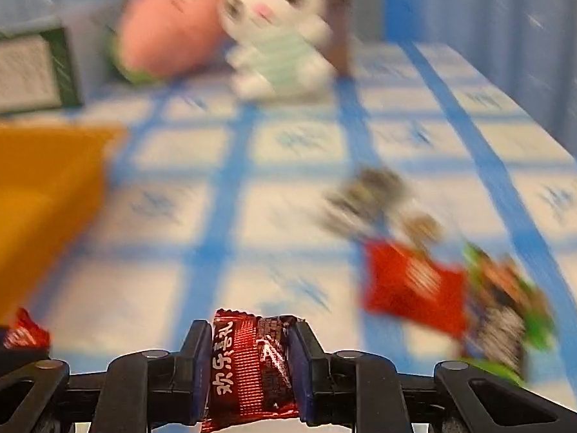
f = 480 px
1. Please give distance of the pink plush @ (170,29) from the plush rabbit @ (270,8). Answer in centimetres.
I get 16.4 cm.
2. Which is at less depth: the pink plush or the red packet @ (406,285)?
The red packet, by the look of it.
3. Determine the physical width of the red packet @ (406,285). Answer in centimetres.
I'd say 3.9 cm.
